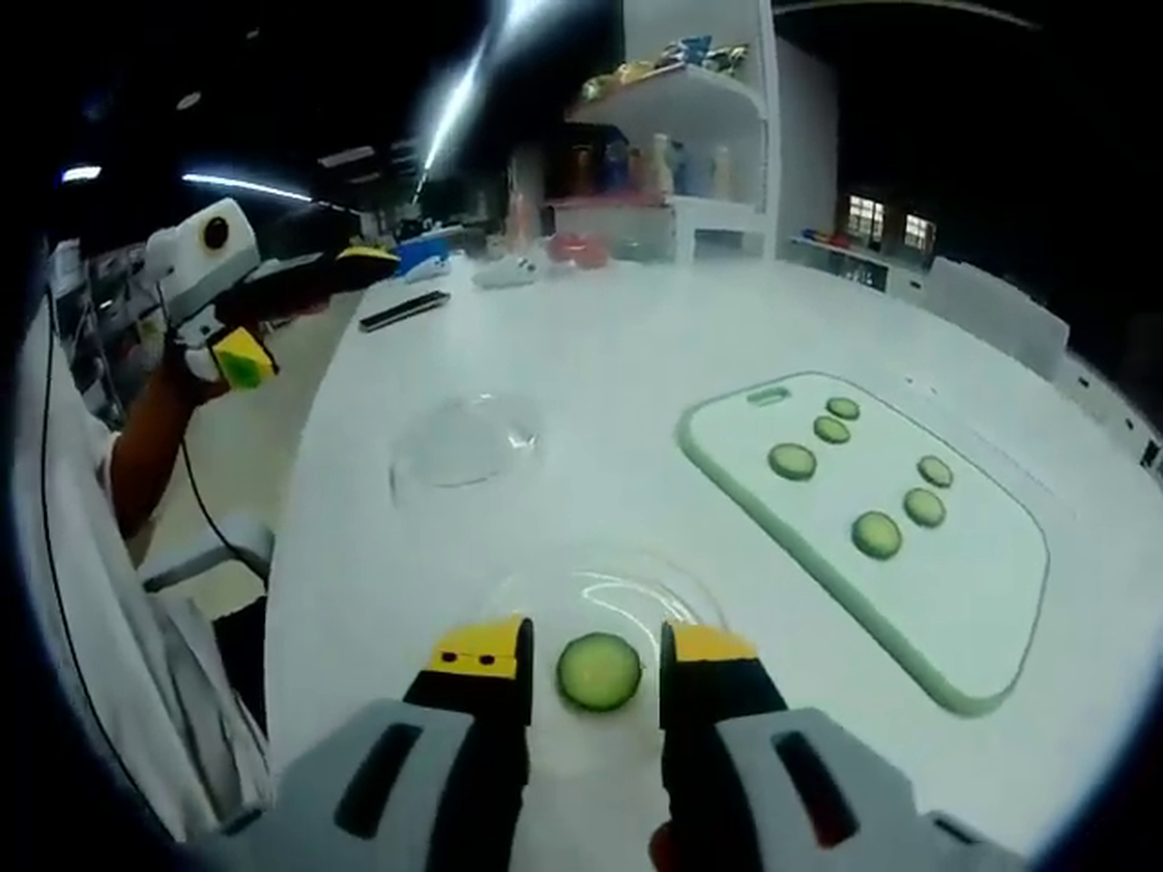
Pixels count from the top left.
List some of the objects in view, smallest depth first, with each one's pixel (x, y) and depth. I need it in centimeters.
- green cucumber slice: [596, 671]; 12.3 cm
- green cucumber slice: [876, 535]; 16.0 cm
- clear glass plate: [629, 593]; 16.1 cm
- green cucumber slice: [922, 505]; 17.2 cm
- green cucumber slice: [791, 462]; 21.3 cm
- green cucumber slice: [829, 429]; 24.4 cm
- green cucumber slice: [842, 407]; 26.8 cm
- plastic bottle: [664, 178]; 79.9 cm
- plastic bottle: [722, 164]; 84.8 cm

